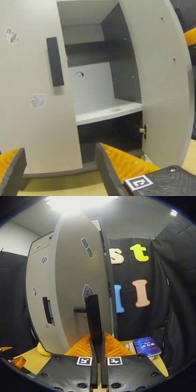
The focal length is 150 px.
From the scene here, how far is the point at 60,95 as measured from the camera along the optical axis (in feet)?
1.48

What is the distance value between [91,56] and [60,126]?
493 mm

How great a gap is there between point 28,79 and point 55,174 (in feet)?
1.32

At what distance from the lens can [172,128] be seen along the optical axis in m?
0.42

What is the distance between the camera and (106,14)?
65.1 cm

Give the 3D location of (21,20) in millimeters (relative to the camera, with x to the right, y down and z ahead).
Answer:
(-236, -284, 381)

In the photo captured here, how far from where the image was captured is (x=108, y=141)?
776 millimetres

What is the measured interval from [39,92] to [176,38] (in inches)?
16.65

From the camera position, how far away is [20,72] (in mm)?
405

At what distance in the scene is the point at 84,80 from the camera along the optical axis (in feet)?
2.65

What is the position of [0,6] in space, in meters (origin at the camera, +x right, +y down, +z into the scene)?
(-0.321, -0.353, 0.348)

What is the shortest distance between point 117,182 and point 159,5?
0.44 m

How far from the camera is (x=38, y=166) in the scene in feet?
1.53

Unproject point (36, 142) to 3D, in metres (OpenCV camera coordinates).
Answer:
(-0.190, 0.174, 0.451)

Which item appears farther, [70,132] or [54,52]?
[70,132]

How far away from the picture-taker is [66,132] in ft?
1.55

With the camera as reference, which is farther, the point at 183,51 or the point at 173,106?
the point at 173,106

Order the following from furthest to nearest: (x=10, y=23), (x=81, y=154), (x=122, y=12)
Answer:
(x=81, y=154) → (x=122, y=12) → (x=10, y=23)

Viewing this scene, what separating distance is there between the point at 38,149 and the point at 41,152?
0.058 feet

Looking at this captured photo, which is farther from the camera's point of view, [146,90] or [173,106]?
[146,90]

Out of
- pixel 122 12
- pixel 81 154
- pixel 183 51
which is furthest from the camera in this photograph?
pixel 81 154

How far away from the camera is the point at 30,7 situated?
1.257 ft

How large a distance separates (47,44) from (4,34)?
6.35 inches
